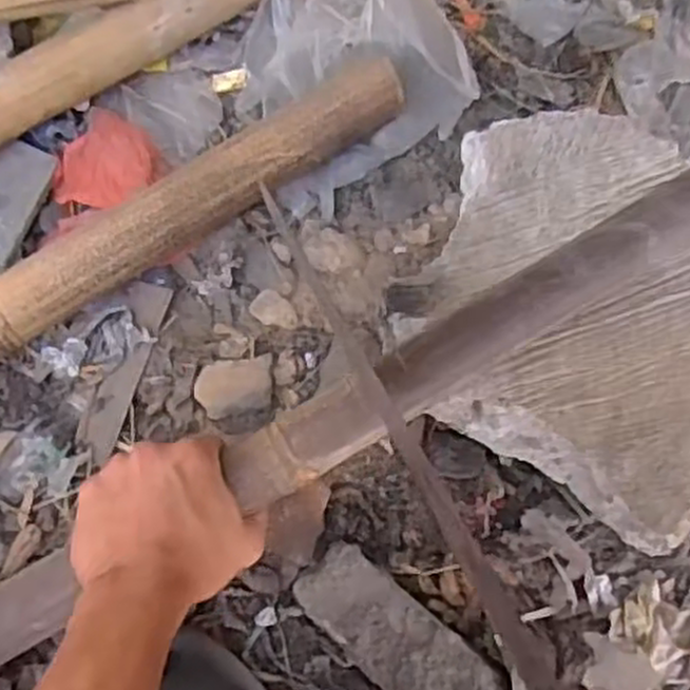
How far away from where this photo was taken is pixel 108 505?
480 millimetres

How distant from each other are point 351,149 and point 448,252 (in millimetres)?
124

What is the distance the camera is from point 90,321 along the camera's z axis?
0.620 meters

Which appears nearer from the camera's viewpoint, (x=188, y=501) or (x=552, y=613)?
(x=188, y=501)

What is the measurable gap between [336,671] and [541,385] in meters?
0.241

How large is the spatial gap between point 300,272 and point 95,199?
157mm

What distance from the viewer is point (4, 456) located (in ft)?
1.933

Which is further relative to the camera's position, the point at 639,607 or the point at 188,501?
the point at 639,607

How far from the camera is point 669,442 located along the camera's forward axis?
541mm

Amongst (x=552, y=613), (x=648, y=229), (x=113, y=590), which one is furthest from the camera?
(x=552, y=613)

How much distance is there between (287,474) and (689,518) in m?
0.257

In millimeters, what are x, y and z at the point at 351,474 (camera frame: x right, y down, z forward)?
(5, 92, 589)

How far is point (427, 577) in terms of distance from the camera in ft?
1.899

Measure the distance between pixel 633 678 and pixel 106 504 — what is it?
0.364 meters

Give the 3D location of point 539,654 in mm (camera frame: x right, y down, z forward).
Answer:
(136, 216, 569)

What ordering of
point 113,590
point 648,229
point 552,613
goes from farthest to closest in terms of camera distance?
point 552,613 > point 648,229 > point 113,590

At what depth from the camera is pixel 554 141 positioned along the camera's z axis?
590mm

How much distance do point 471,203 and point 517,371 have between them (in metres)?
0.121

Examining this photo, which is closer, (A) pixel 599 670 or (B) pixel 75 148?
(A) pixel 599 670

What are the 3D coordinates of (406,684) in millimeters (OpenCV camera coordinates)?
(41, 226, 544)

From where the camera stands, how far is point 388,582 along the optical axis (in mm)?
558

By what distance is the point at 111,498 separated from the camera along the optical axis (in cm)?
48.1

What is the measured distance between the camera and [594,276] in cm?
52.9
